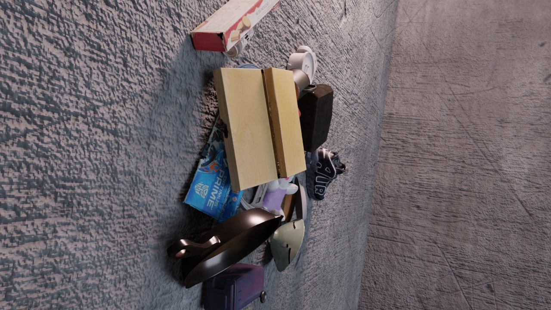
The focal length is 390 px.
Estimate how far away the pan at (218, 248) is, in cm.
74.9
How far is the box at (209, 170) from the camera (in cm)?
85.9
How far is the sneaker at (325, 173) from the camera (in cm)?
145.9
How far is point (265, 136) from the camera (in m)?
0.843
